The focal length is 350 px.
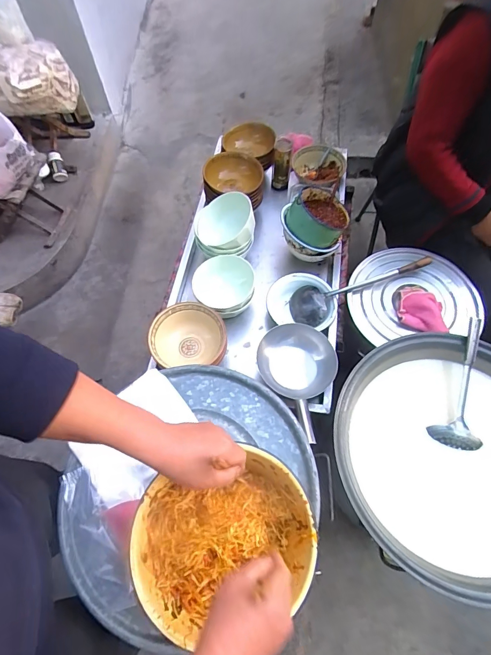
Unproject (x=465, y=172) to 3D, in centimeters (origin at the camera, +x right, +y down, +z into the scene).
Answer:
(55.3, -39.0, 89.3)

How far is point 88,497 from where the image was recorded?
1.938 ft

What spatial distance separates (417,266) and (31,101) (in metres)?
1.432

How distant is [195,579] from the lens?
0.488 m

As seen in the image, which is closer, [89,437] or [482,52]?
[89,437]

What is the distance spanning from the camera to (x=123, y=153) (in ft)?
5.860

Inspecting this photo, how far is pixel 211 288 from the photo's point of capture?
1069 millimetres

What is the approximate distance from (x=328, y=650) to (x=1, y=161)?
1.796 metres

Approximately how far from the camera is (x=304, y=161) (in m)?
1.236

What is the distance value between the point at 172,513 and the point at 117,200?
155.8 cm

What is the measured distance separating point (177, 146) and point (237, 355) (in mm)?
1312

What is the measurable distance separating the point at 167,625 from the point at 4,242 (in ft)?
4.869

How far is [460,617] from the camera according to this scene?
102.4cm

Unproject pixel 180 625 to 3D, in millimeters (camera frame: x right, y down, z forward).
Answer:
(-82, 378, 449)

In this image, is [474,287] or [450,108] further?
[474,287]

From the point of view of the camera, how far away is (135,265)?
5.120ft

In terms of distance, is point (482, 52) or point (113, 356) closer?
point (482, 52)

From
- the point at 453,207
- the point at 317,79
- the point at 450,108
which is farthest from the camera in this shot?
the point at 317,79

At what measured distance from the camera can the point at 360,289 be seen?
3.350ft

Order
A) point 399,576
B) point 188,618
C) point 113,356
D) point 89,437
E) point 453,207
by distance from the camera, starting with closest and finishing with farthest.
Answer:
point 89,437 < point 188,618 < point 453,207 < point 399,576 < point 113,356

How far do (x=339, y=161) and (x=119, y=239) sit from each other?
3.317ft

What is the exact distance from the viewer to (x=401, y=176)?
1032 mm

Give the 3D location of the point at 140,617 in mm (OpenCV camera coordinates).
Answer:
(-158, 435, 531)
